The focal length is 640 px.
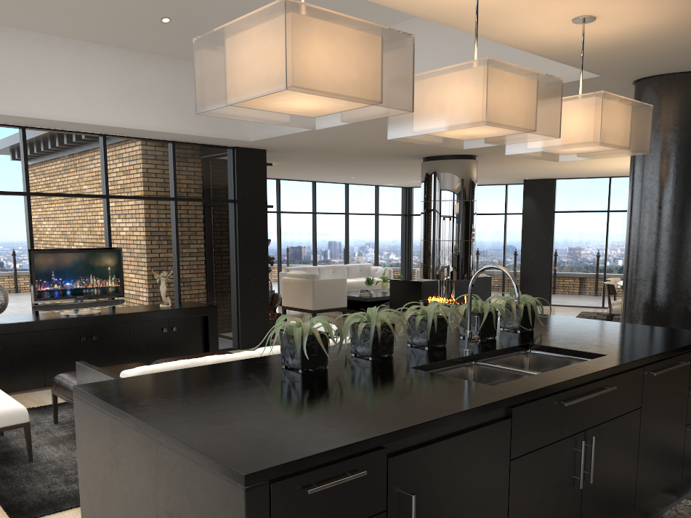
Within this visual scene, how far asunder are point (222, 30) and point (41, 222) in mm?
5848

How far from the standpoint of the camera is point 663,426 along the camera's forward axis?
3.04 meters

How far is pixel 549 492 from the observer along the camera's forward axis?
93.4 inches

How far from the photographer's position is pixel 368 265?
609 inches

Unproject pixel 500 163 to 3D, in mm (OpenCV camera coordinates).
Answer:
(2564, -1568, 10752)

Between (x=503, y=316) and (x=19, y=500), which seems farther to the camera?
(x=19, y=500)

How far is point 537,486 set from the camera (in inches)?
91.0

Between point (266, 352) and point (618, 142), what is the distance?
260 cm

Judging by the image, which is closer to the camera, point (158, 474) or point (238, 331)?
point (158, 474)

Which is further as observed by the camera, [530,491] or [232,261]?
[232,261]

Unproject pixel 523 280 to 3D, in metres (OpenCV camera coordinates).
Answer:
(3.94, 0.47, 14.18)

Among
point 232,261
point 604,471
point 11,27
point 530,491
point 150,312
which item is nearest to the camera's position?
point 530,491

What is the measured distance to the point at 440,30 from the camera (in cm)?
586

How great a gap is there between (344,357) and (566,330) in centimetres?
148

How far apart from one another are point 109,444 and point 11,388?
5.00 m

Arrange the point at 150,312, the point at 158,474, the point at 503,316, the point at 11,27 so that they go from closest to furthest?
the point at 158,474 < the point at 503,316 < the point at 11,27 < the point at 150,312

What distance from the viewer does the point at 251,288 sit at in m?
8.90

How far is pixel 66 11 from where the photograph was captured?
6.35 m

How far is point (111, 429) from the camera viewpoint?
6.84ft

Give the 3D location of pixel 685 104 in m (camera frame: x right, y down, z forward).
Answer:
(2.40, -1.08, 4.62)

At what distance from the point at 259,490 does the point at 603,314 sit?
39.8 ft

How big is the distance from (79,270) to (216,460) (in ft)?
19.8

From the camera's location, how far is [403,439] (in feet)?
6.05
